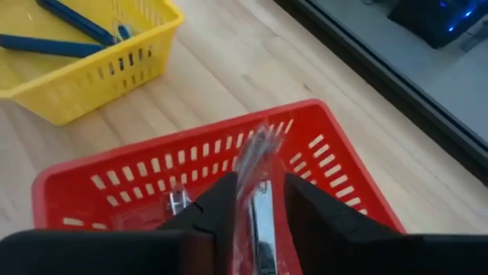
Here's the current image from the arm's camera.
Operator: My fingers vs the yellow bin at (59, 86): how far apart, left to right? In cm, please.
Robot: Left 10.9 centimetres
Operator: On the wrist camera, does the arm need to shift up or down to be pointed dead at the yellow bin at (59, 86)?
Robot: Up
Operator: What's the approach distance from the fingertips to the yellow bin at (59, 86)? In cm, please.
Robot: 3.8 centimetres
